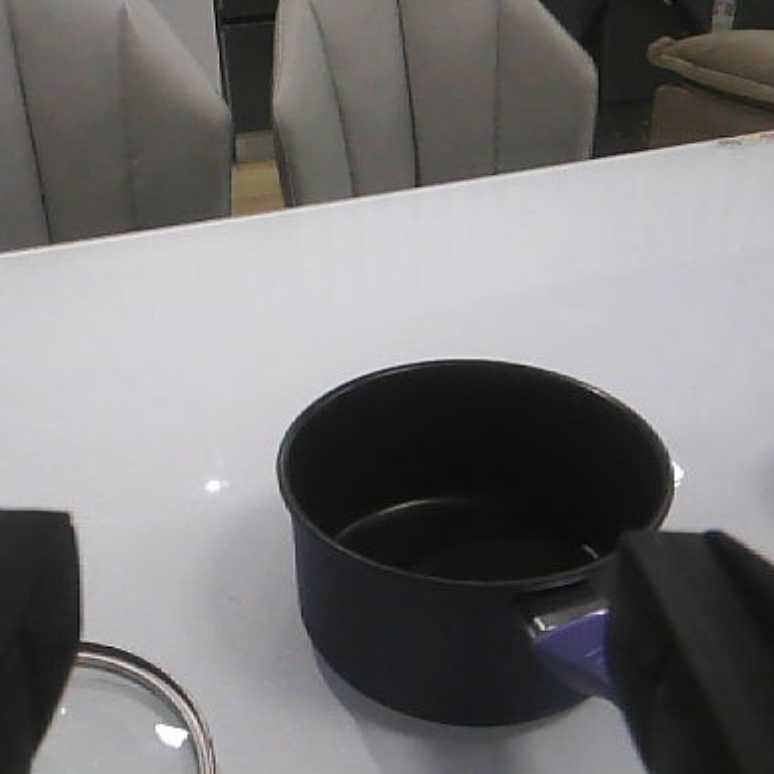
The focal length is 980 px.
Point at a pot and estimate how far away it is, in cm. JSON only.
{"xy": [461, 495], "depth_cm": 52.8}
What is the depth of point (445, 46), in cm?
136.3
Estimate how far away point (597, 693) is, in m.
0.330
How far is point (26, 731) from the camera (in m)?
0.096
